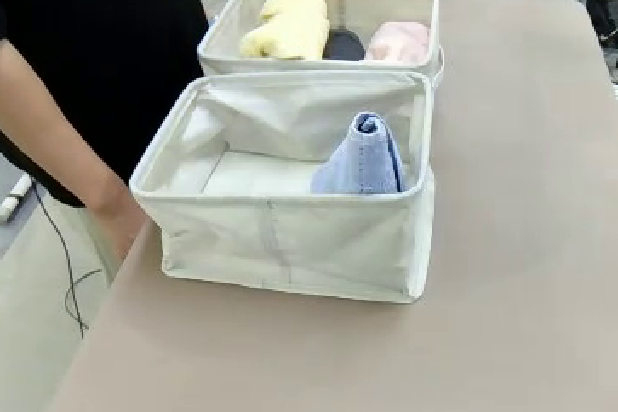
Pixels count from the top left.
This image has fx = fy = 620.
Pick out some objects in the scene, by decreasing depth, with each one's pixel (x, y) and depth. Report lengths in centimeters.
dark gray cloth: [343, 45]; 78.4 cm
pink cloth: [400, 43]; 74.9 cm
white fabric storage bin: [223, 179]; 73.8 cm
blue cloth: [366, 160]; 48.7 cm

